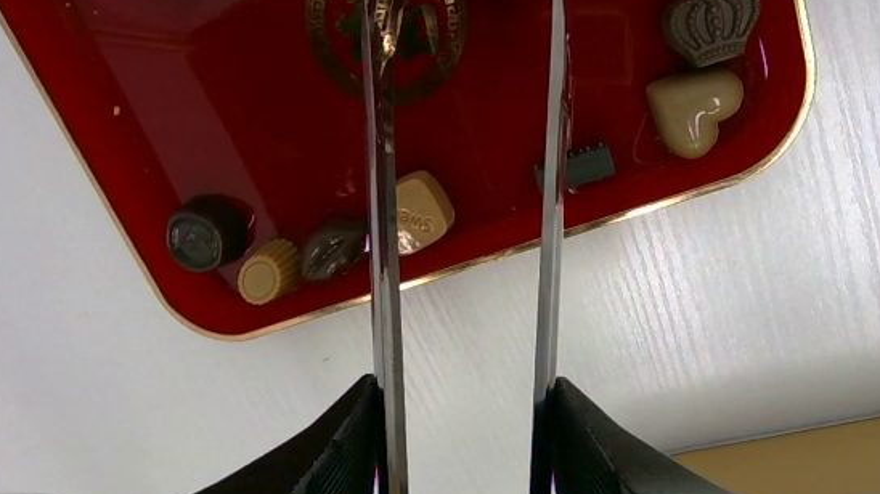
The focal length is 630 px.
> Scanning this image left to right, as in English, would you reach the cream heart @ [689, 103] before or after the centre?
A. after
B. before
A
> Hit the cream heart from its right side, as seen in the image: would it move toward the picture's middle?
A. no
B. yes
B
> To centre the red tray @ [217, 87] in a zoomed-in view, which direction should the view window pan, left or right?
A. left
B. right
A
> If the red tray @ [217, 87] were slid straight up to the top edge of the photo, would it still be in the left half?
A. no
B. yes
B
